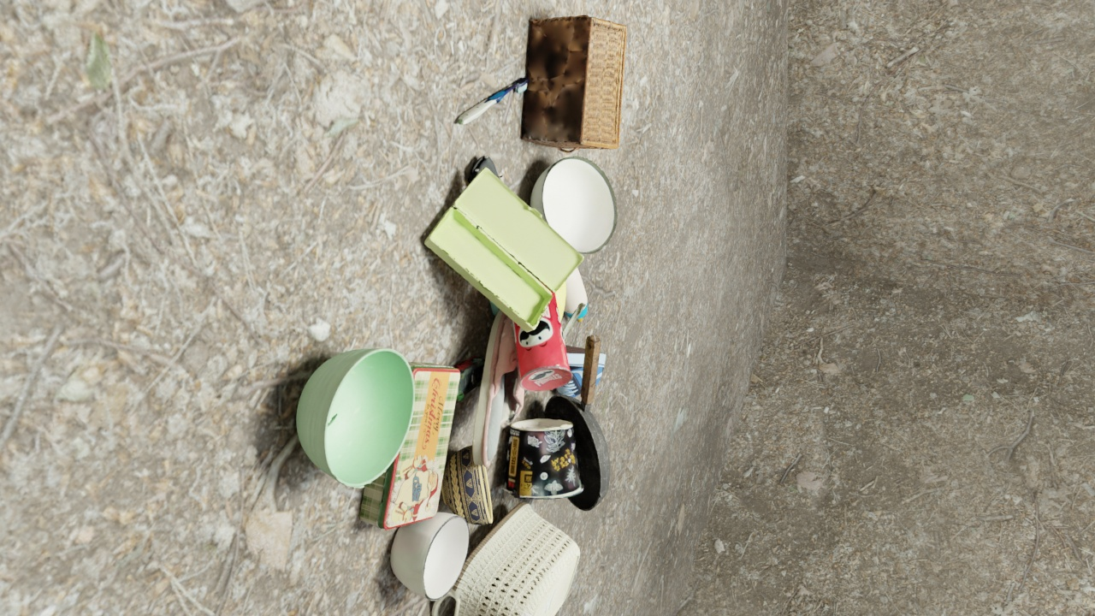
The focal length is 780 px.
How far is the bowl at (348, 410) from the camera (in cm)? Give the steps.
Edge pixels: (357, 349), (357, 488)
Actual size across the line of sight ≈ 14.9 cm
Apparent size = 488 − 349 = 139 px
Distance from the camera = focal length × actual size ÷ apparent size = 780 × 14.9 ÷ 139 = 83.6 cm
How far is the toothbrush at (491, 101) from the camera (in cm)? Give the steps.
Edge pixels: (455, 123), (529, 80)
Actual size across the line of sight ≈ 11.6 cm
Apparent size = √((529 − 455)² + (123 − 80)²) = 86 px
Distance from the camera = focal length × actual size ÷ apparent size = 780 × 11.6 ÷ 86 = 105.2 cm
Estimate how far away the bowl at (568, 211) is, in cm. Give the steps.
Edge pixels: (543, 172), (609, 239)
Actual size across the line of sight ≈ 14.9 cm
Apparent size = √((609 − 543)² + (239 − 172)²) = 94 px
Distance from the camera = focal length × actual size ÷ apparent size = 780 × 14.9 ÷ 94 = 123.6 cm
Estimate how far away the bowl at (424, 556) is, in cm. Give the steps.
Edge pixels: (436, 513), (436, 599)
Actual size across the line of sight ≈ 11.7 cm
Apparent size = 599 − 513 = 86 px
Distance from the camera = focal length × actual size ÷ apparent size = 780 × 11.7 ÷ 86 = 106.1 cm
